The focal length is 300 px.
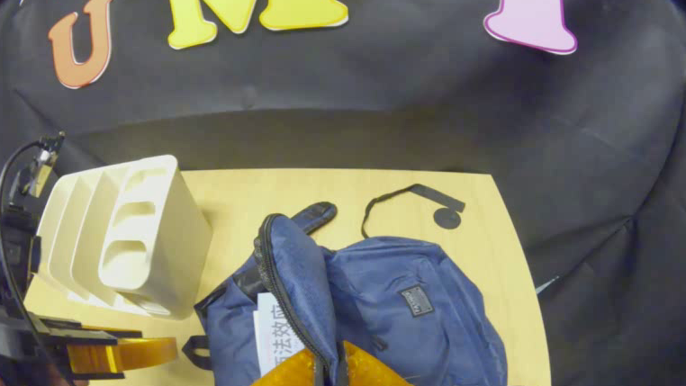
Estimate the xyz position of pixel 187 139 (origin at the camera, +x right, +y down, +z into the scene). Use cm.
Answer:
(-36.3, -15.8, 63.2)

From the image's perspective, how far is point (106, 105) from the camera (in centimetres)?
54.4

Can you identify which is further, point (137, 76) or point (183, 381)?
point (137, 76)

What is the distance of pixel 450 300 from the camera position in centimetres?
36.3

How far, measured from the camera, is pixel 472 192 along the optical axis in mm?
619

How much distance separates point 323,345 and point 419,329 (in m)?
0.263

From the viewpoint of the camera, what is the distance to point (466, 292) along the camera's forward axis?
375 millimetres

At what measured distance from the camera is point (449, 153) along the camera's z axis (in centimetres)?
61.7

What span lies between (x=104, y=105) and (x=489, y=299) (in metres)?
0.971

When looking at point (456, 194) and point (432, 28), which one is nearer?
point (432, 28)

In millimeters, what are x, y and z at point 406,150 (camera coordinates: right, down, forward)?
(135, -106, 620)

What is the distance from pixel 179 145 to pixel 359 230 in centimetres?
49.4

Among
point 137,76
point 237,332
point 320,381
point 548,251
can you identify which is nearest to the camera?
point 320,381

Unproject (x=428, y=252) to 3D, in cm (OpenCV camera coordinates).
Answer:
(13.0, 9.6, 42.2)

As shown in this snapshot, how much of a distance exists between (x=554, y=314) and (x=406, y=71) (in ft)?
3.143

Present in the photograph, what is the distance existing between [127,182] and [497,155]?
0.733 metres

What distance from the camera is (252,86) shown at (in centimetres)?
52.0

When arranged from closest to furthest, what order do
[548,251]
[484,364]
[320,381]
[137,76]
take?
[320,381], [484,364], [137,76], [548,251]

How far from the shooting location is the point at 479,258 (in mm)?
488

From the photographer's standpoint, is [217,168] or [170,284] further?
[217,168]

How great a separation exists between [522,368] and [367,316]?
28.2 cm

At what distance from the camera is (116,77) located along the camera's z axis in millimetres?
505

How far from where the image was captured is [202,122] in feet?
1.923
